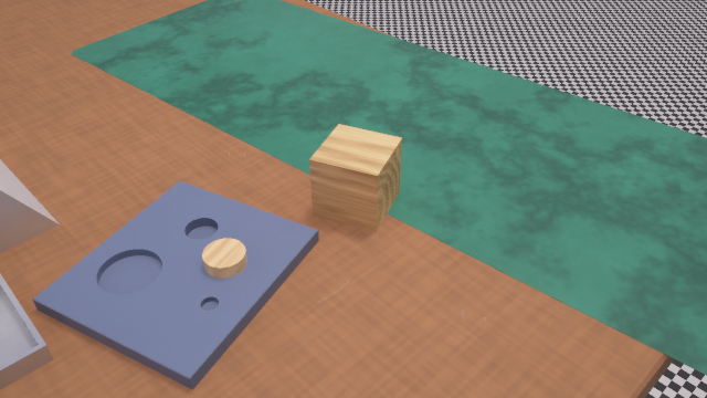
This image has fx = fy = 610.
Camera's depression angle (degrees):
39
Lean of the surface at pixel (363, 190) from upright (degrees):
0
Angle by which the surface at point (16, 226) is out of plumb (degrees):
0
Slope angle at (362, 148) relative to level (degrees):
0
